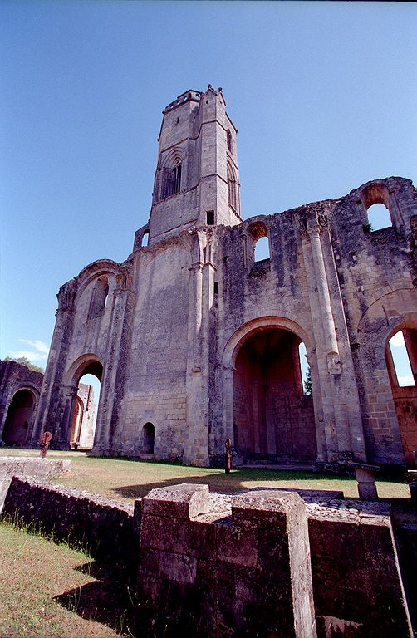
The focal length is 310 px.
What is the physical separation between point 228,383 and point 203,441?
2.55 meters

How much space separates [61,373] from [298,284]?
1576 centimetres

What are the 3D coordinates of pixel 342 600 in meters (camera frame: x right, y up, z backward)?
(1.00, -2.10, -2.30)

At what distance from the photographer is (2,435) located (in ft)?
77.0

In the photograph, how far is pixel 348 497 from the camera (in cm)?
533

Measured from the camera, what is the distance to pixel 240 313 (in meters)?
13.7

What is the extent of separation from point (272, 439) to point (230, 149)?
2158 centimetres

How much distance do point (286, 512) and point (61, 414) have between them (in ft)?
66.6

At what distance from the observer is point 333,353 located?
10414 mm

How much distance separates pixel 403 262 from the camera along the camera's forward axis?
10.8 metres

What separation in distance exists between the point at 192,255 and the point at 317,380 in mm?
8304

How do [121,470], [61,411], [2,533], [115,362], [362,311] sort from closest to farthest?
[2,533]
[121,470]
[362,311]
[115,362]
[61,411]

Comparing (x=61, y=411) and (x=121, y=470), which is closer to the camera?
(x=121, y=470)

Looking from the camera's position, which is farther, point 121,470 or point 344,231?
point 344,231

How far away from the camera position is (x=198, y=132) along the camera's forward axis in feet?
79.0

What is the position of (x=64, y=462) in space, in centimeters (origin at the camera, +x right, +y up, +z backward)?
(-335, -333, -714)

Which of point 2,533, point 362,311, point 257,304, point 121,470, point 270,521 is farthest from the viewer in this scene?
point 257,304

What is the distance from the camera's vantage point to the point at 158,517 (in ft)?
8.68

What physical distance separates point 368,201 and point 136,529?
45.8 feet

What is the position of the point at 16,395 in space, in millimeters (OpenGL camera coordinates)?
(-16034, -6406, -25625)

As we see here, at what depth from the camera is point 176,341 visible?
14836 mm

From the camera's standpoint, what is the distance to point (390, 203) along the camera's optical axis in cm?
1190

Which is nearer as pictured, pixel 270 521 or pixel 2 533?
pixel 270 521
